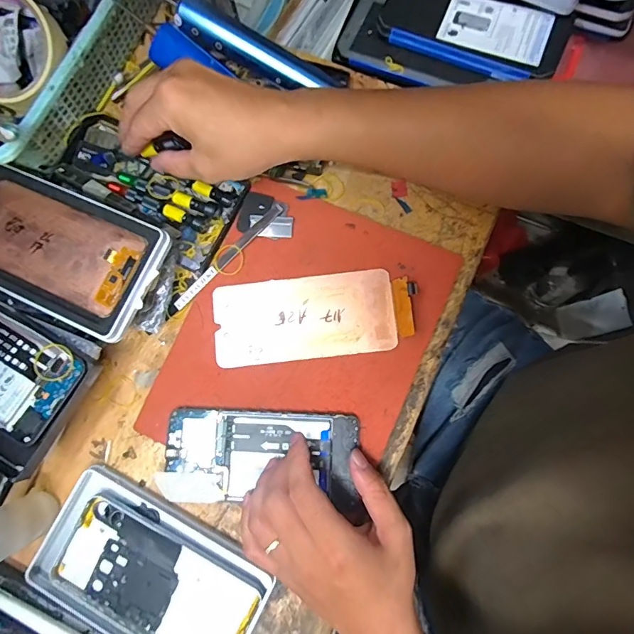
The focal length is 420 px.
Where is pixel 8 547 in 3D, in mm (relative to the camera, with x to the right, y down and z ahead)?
(-229, 171, 313)

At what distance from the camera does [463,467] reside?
0.435m

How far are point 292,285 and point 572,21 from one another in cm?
37.2

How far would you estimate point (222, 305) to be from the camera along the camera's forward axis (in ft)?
1.238

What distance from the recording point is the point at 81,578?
346mm

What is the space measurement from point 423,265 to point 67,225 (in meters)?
0.307

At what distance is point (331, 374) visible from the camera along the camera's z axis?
0.365 metres

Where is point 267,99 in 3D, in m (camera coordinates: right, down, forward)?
(-0.034, -0.150, 0.292)

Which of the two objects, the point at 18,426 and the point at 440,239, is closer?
the point at 18,426

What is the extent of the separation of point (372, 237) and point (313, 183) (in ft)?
0.252

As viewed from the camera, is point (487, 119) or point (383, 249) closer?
point (487, 119)

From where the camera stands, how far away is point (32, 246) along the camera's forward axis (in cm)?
35.7

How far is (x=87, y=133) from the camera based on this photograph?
1.340ft

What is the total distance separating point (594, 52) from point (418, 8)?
19.5cm

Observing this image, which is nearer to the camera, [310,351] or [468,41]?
[310,351]

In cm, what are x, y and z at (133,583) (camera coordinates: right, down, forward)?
(-14.8, 21.6, 34.2)

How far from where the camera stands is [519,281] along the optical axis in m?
0.932

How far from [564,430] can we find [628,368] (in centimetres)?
6.6

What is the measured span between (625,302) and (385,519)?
766 mm

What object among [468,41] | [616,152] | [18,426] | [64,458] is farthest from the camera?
[468,41]

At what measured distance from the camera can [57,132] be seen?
14.84 inches

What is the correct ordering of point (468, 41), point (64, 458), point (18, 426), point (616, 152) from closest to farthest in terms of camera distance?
point (616, 152), point (18, 426), point (64, 458), point (468, 41)

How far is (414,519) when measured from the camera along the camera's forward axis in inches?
19.28
